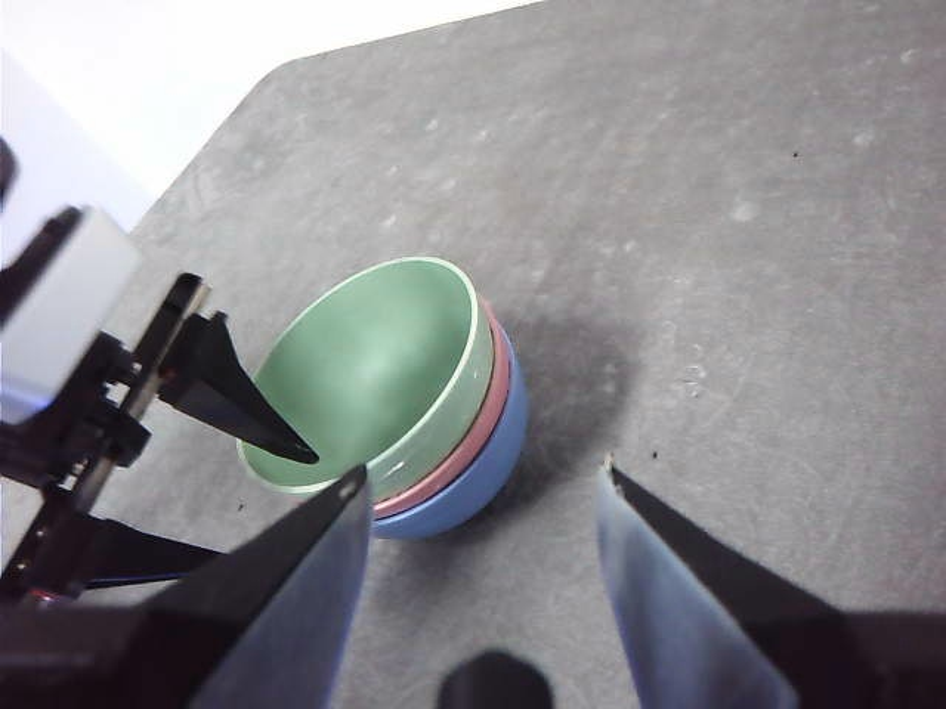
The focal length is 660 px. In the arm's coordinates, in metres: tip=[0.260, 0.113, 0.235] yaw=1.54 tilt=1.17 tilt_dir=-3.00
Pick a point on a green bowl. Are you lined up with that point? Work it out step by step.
Green bowl: at (377, 362)
Spot straight below the gripper: below the picture
Offset right in the picture ≈ -0.133 m
Offset up in the picture ≈ 0.209 m
Picture right, in the arm's axes = (cos(yaw), sin(yaw)) = (cos(1.54), sin(1.54)) = (0.031, 1.000)
Picture up, in the arm's axes = (-sin(yaw), cos(yaw)) = (-1.000, 0.031)
Move = offset right × picture right + offset up × picture up = -0.133 × (0.031, 1.000) + 0.209 × (-1.000, 0.031) = (-0.213, -0.127) m
Target = tip + move = (0.260, 0.113) + (-0.213, -0.127) = (0.047, -0.014) m
Length of the move = √((-0.213)² + (-0.127)²) = 0.248 m
Lined up (within 0.02 m)? 0.248 ≥ 0.02, so no
